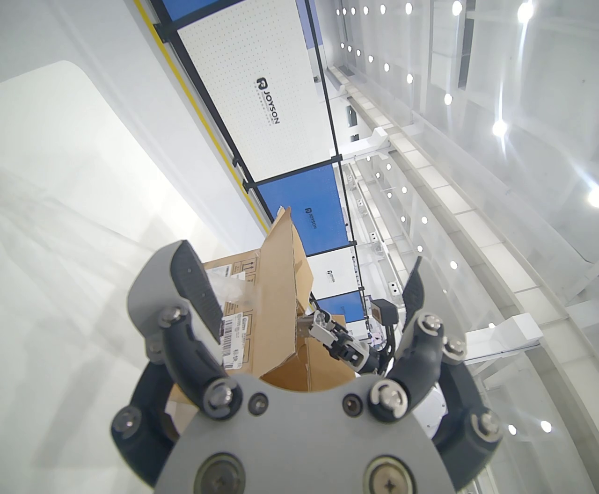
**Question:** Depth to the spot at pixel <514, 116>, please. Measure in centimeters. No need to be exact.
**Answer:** 345 cm or so.

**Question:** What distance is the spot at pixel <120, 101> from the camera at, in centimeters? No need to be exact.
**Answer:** The camera is 114 cm from the spot at pixel <120, 101>.

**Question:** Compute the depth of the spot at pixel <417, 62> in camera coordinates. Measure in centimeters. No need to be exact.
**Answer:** 503 cm, roughly.

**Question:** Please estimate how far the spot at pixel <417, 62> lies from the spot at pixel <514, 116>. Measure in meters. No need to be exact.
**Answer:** Close to 2.83 m.

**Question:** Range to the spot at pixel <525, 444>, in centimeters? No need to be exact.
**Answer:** Its depth is about 386 cm.

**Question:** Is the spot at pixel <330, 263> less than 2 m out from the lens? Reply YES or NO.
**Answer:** NO

